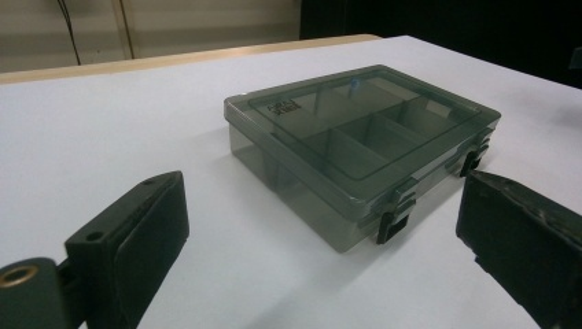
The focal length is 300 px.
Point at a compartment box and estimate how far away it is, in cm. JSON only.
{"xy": [356, 144], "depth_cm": 19.6}
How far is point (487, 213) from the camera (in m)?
0.080
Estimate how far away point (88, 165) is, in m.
0.215
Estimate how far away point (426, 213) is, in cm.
21.5
